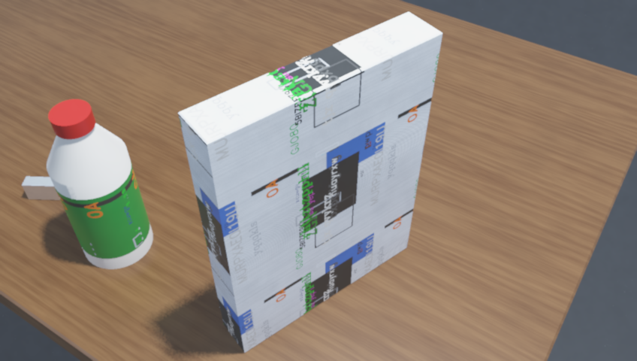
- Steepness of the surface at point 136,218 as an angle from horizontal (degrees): 90
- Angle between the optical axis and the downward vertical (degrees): 44
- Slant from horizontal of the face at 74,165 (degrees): 60
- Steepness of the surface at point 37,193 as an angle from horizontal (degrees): 90
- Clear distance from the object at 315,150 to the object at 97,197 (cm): 10.4
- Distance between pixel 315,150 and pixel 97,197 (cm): 19.4
